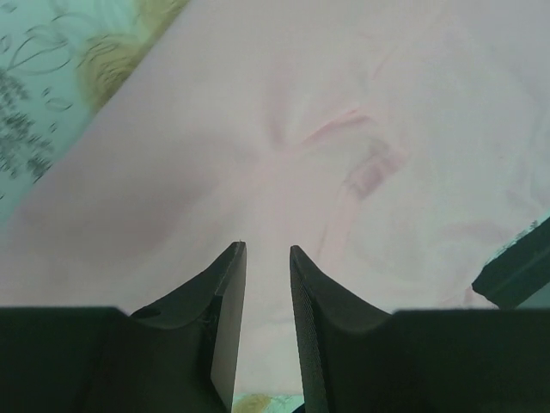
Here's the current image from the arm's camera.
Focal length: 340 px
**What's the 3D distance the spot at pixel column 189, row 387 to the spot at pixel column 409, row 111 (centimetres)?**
approx. 21.6 cm

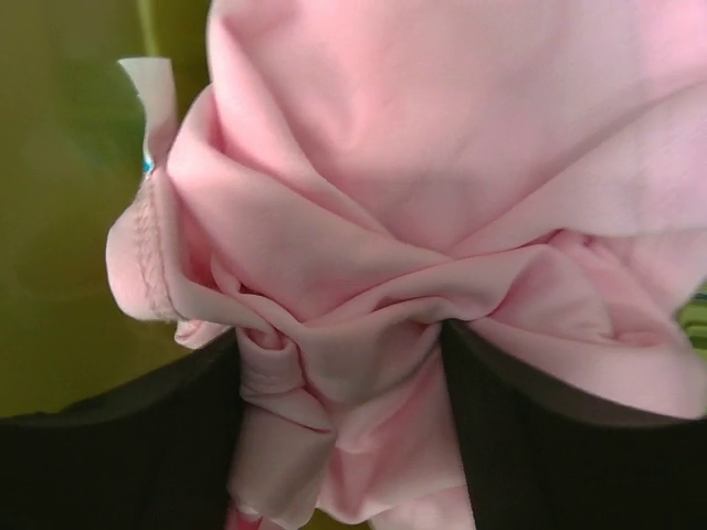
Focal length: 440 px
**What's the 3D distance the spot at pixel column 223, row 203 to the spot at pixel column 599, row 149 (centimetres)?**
approx. 10.6 cm

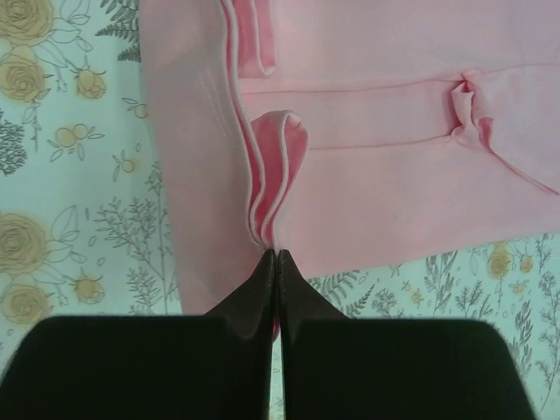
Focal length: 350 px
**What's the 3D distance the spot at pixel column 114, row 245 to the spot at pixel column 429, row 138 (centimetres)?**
approx. 27.3 cm

